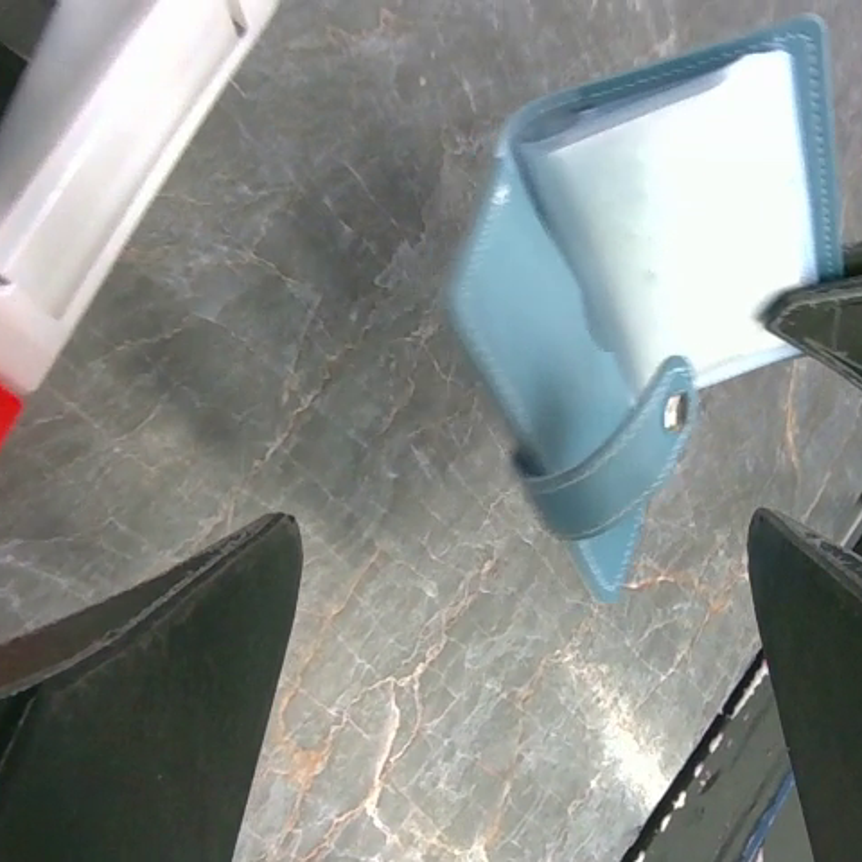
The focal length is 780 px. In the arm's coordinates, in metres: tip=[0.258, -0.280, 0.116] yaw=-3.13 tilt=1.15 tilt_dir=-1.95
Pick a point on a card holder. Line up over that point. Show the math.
Card holder: pixel (611, 466)
Going straight down, the gripper lands at: (292, 530)
Gap right in the picture ≈ 0.018 m
Gap up in the picture ≈ 0.013 m
Picture right, in the arm's axes = (cos(yaw), sin(yaw)) = (cos(-3.13), sin(-3.13)) = (-1.000, -0.012)
Picture up, in the arm's axes = (-sin(yaw), cos(yaw)) = (0.012, -1.000)
Move = gap right · picture right + gap up · picture up = 0.018 · (-1.000, -0.012) + 0.013 · (0.012, -1.000) = (-0.018, -0.013) m
New position = tip + move = (0.258, -0.280) + (-0.018, -0.013) = (0.240, -0.293) m
Length of the move = √((-0.018)² + (-0.013)²) = 0.022 m
Lined up already (within 0.02 m)? 0.022 ≥ 0.02, so no
